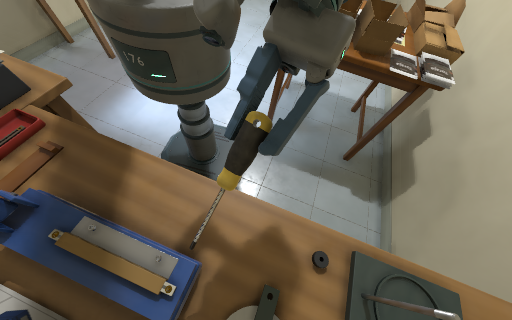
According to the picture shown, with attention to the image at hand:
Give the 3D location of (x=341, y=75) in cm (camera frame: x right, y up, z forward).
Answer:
(92.8, 91.7, 201.7)

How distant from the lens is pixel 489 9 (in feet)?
3.49

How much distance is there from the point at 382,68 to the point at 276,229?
88.3 cm

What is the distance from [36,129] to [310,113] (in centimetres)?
164.4

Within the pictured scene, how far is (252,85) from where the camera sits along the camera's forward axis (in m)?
0.20

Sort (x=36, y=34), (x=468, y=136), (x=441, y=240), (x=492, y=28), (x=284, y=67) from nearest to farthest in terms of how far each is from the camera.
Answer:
(x=284, y=67) < (x=441, y=240) < (x=468, y=136) < (x=492, y=28) < (x=36, y=34)

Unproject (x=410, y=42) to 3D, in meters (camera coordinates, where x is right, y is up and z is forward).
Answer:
(0.801, 0.609, 0.963)

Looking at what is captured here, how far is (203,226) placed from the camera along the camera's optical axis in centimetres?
24.3

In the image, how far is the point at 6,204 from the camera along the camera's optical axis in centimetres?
27.8

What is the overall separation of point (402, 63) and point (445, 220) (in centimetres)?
74.1

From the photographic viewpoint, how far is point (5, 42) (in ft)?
4.83

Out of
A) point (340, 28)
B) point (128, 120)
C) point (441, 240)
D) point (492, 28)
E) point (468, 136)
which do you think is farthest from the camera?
point (128, 120)

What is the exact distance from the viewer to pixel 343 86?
6.324 ft

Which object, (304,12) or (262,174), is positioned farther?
(262,174)

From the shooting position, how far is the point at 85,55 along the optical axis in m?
1.74

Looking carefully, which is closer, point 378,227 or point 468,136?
point 468,136

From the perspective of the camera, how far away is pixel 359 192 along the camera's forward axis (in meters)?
1.35

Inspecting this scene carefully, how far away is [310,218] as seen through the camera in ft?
4.00

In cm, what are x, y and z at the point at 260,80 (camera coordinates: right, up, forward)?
(0.5, 8.8, 20.5)

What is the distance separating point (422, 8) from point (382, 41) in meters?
0.43

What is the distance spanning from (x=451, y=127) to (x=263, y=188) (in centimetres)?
111.1

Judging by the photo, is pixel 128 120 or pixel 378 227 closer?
pixel 378 227

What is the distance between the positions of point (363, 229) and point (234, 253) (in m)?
1.17
